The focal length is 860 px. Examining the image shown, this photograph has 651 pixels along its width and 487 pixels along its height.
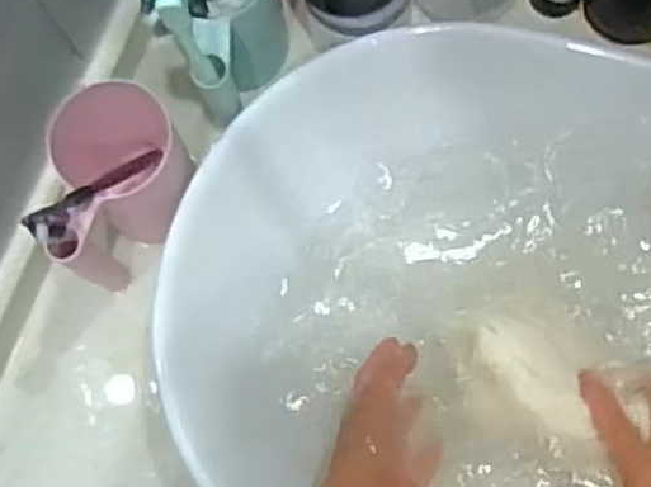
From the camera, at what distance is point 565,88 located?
58.9 cm

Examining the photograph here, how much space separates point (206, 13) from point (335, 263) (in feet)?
0.595

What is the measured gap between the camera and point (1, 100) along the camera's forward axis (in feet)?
1.721

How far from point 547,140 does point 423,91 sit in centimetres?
9.1

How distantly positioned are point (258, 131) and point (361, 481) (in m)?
0.250

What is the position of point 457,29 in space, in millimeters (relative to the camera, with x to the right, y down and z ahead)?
(87, -137, 591)

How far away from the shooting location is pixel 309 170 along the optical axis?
60.1 centimetres

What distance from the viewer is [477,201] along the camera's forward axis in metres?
0.608

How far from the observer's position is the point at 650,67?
57.2 cm

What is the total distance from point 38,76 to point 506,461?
390 mm

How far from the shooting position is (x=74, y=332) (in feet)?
1.958

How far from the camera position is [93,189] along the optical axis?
1.699 feet

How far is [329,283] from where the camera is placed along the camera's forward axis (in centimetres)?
60.6

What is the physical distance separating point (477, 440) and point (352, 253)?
157mm

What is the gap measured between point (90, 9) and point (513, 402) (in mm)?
384

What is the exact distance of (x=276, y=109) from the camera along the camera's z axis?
1.929 ft

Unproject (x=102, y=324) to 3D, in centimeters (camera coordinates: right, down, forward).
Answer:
(-15.6, 5.8, 59.9)

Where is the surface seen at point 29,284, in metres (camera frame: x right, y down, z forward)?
(-0.203, 0.030, 0.594)
